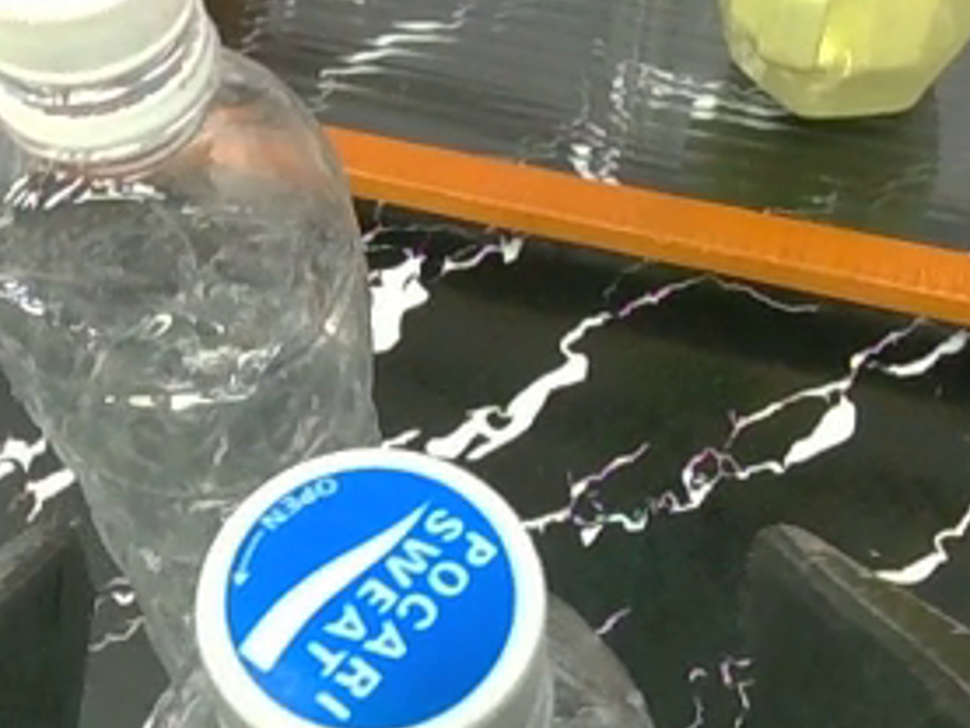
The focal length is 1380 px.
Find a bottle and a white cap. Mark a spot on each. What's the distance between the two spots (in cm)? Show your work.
Bottle: at (162, 264), depth ≈ 19.6 cm
White cap: at (372, 596), depth ≈ 11.2 cm
Difference across the image ≈ 4.8 cm
Depth difference = 19.6 - 11.2 = 8.4 cm
Total distance = √(difference across the image² + depth difference²) = √(4.8² + 8.4²) = 9.7 cm
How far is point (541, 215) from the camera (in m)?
0.387
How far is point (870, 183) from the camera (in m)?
0.412
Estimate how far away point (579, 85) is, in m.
0.444
